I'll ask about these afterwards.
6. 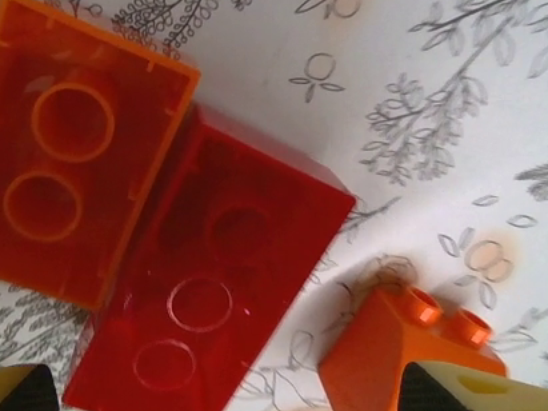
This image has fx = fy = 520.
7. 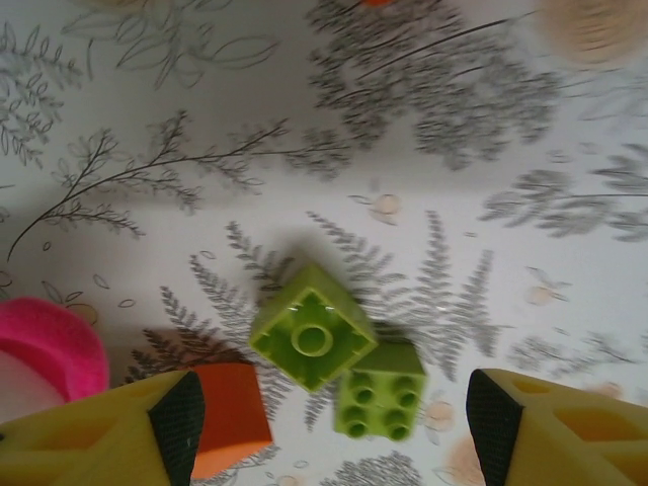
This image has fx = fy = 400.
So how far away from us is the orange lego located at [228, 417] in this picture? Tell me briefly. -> The camera is 13.9 cm from the orange lego located at [228, 417].
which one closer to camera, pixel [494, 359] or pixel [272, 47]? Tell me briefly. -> Closer: pixel [272, 47]
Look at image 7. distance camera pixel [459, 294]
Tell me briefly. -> Roughly 15.5 cm.
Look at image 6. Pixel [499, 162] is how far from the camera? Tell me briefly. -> Depth: 12.4 cm.
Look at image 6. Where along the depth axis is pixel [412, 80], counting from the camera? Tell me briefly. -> It's roughly 11.3 cm from the lens.
